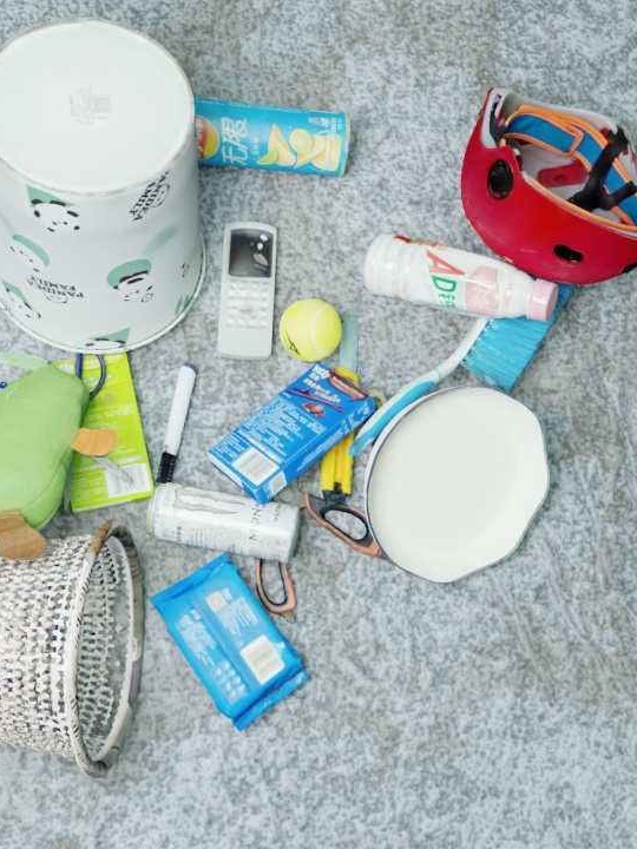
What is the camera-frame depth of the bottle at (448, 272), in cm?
111.9
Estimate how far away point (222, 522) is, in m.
1.047
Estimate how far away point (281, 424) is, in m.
1.081
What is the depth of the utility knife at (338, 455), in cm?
113.7
